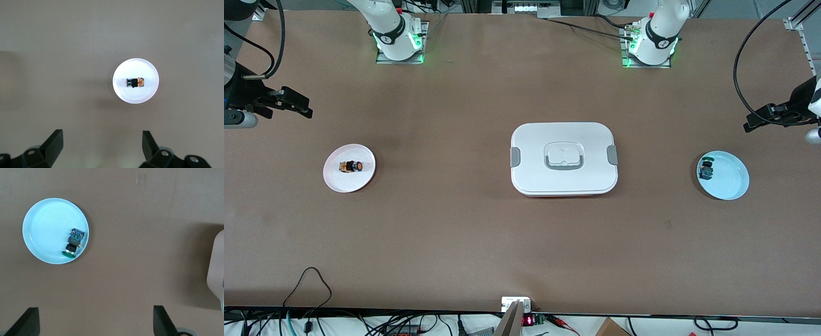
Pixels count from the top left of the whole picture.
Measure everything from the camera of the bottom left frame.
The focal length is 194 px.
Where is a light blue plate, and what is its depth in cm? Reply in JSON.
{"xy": [48, 229], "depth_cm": 54.4}
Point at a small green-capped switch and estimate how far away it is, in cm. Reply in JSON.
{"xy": [74, 245], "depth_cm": 52.9}
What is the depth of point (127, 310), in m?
0.580
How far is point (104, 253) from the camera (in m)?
0.555
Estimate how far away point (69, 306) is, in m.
0.582
